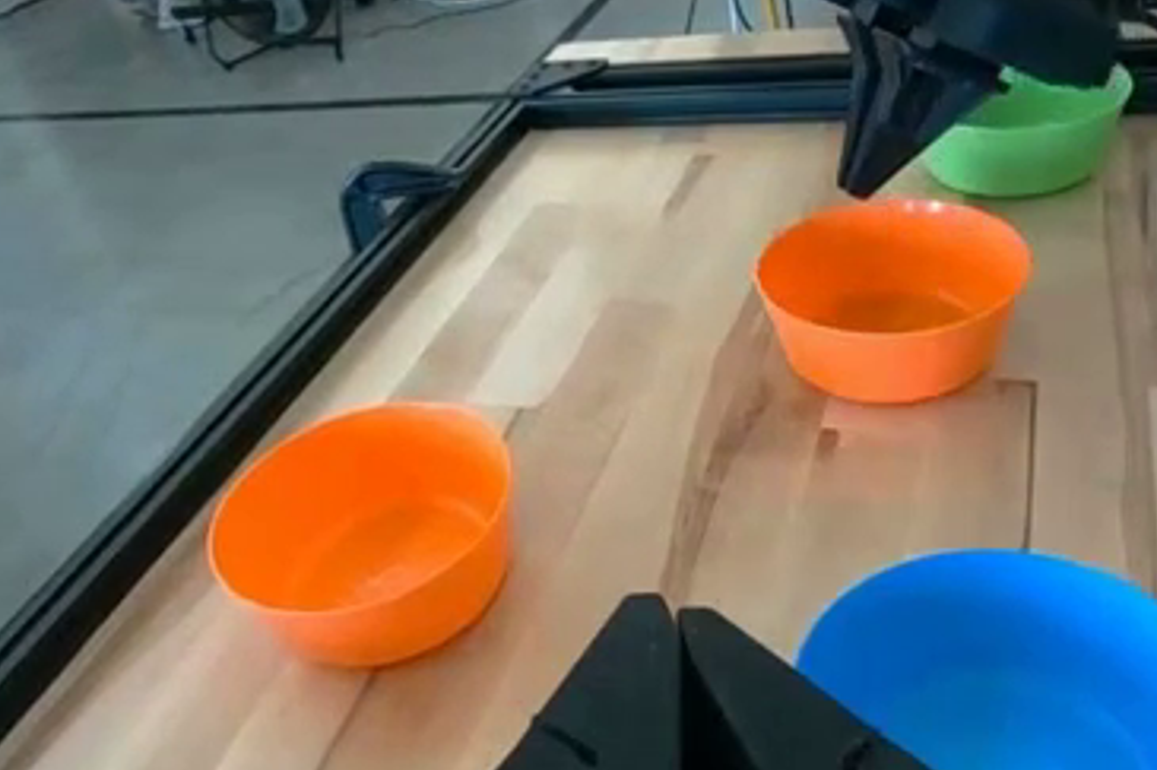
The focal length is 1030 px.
### the orange bowl at (362, 518) or the blue bowl at (1003, 654) nearer to camera
Tell me briefly.
The closer one is the blue bowl.

### Would you mind estimating how wide the orange bowl at (362, 518) is? Tell me briefly.
Just about 11.5 centimetres.

